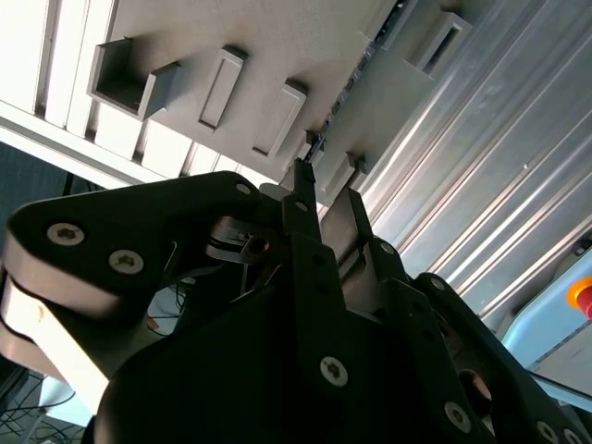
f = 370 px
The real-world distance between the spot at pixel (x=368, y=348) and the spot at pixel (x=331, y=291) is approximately 15 mm.
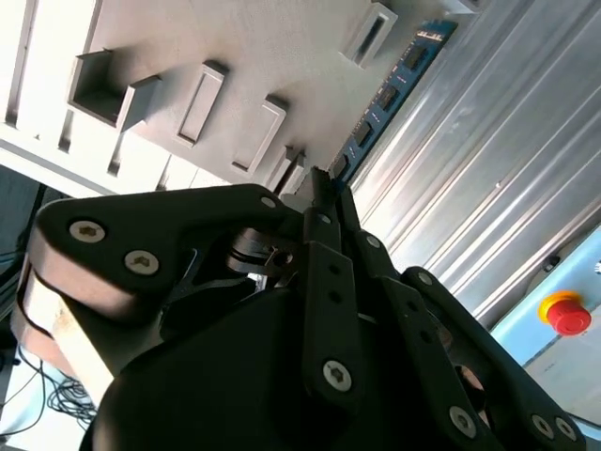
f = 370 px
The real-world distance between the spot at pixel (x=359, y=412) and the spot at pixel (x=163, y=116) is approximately 256 mm.
